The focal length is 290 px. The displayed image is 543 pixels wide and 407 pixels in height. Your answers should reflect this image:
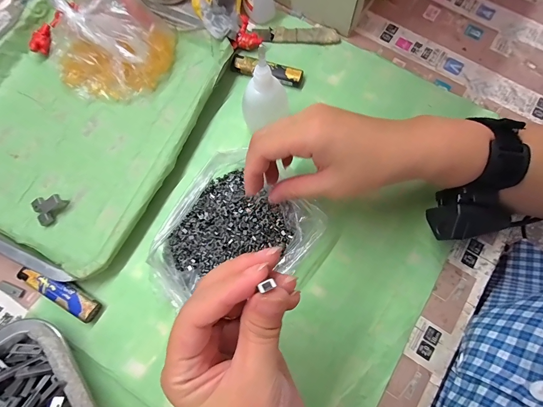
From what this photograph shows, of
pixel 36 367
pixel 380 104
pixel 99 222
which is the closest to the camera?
pixel 36 367

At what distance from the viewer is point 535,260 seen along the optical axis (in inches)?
12.75

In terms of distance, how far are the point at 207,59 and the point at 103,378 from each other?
33.4 centimetres

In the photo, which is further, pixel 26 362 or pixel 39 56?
pixel 39 56

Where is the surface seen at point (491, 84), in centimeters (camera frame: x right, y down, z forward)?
(24.8, -13.3, 32.2)

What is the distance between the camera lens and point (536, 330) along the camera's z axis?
0.193 metres

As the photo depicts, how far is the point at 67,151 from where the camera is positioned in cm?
31.6

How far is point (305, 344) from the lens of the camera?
0.251 meters

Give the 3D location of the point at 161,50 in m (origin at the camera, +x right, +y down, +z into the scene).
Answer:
(-0.117, -0.163, 0.325)

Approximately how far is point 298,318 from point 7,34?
1.402 ft

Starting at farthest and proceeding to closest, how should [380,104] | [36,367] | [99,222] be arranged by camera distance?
[380,104] → [99,222] → [36,367]

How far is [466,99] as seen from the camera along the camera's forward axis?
31.8 cm

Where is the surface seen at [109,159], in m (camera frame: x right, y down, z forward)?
(-0.166, -0.045, 0.311)

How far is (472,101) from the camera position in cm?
31.6

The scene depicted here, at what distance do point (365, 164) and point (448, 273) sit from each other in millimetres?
151

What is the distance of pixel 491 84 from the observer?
0.322m

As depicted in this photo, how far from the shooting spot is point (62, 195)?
29.8 centimetres

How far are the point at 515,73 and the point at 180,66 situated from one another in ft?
1.244

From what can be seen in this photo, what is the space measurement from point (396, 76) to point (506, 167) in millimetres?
167

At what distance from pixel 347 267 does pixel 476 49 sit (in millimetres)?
299

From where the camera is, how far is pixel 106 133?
0.321 m

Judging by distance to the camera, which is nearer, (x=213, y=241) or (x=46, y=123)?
(x=213, y=241)
